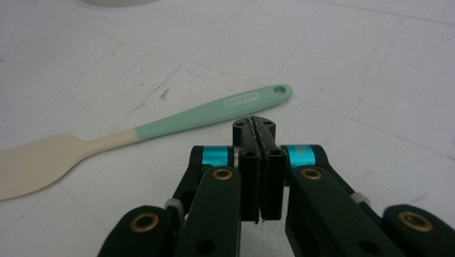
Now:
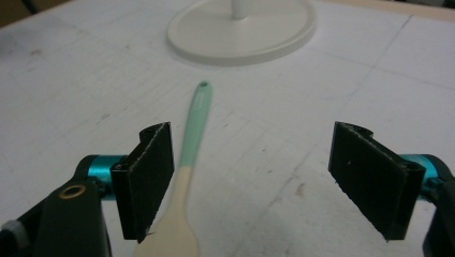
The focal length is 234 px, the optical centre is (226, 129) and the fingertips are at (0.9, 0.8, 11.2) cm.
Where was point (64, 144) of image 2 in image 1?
out of view
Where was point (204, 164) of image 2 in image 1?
[86, 86]
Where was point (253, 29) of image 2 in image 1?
out of view
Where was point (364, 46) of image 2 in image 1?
out of view
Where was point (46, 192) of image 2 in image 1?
out of view
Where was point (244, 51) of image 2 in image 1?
out of view
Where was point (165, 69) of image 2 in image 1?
[69, 15]
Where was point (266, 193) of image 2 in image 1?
[134, 101]
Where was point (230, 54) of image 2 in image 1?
out of view
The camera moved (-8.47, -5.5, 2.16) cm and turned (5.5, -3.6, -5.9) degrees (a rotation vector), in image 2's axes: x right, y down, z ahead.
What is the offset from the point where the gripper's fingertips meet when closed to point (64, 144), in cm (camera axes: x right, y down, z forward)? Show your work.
Same point in image 1: out of view, so can't triangulate
Depth ≈ 21.4 cm
Right of the camera ≈ -15.0 cm
Down from the camera ≈ 1.4 cm
Offset = (right, down, depth) − fingertips = (-15.0, 1.4, 21.4) − (0.9, 0.8, 11.2) = (-15.9, 0.6, 10.2) cm
Between the fingers? no
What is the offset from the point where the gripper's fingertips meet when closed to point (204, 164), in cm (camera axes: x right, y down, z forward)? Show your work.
Same point in image 1: (86, 86)
Lens distortion: small
Without the rotation = (86, 86) rotated by (-5.5, 3.6, 5.9) degrees = (111, 97)
Shift in x = 111 − 204 = -93 px
Pixels from centre = 111 − 226 = -115 px
Depth = (focal length × move right − pixels from centre × move ahead) ÷ shift = (234 × (-8.47) − (-115) × 2.16) ÷ (-93) = (-1981.98 − (-248.4)) ÷ (-93) = -1733.58 ÷ (-93) = 18.6 cm
Right of the camera = (x − centre x) × depth ÷ focal length = (204 − 226) × 18.6 ÷ 234 = -1.7 cm
Down from the camera = (y − centre y) × depth ÷ focal length = (164 − 129) × 18.6 ÷ 234 = 2.8 cm
Offset = (right, down, depth) − fingertips = (-1.7, 2.8, 18.6) − (0.9, 0.8, 11.2) = (-2.6, 2.0, 7.4) cm
Between the fingers? no
